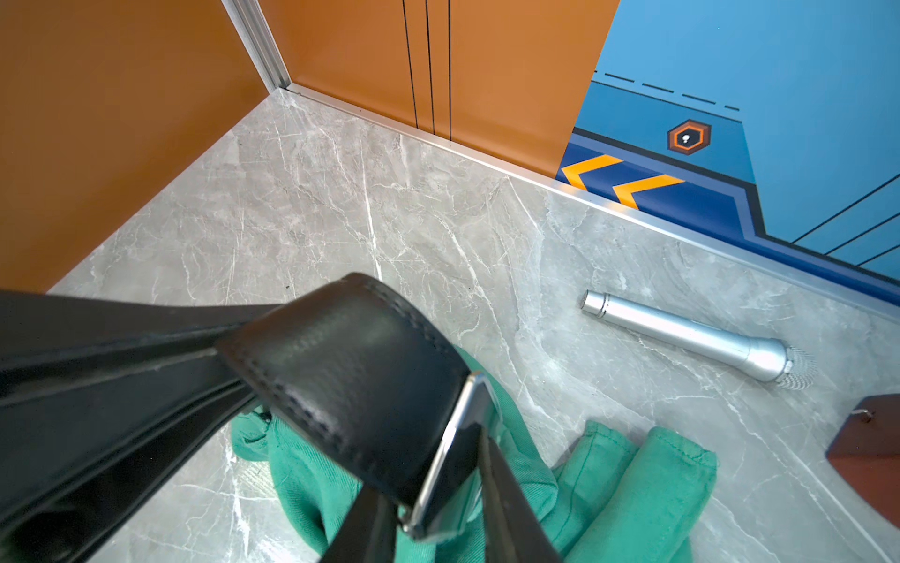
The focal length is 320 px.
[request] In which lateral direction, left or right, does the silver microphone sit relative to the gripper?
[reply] right
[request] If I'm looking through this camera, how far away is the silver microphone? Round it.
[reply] about 13 inches
